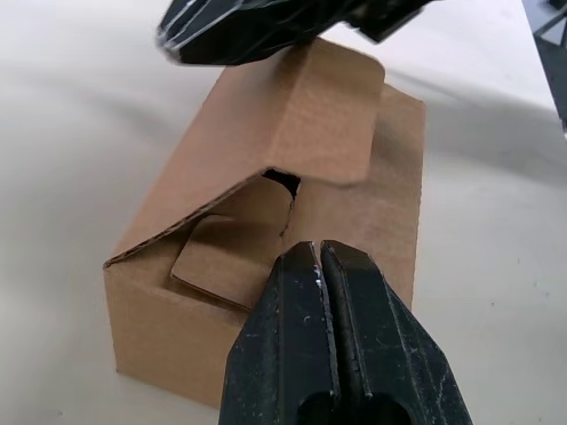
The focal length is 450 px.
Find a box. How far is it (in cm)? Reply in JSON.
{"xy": [300, 149], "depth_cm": 9.7}
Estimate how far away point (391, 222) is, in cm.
11.9
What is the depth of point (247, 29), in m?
0.09
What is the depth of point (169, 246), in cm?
9.9
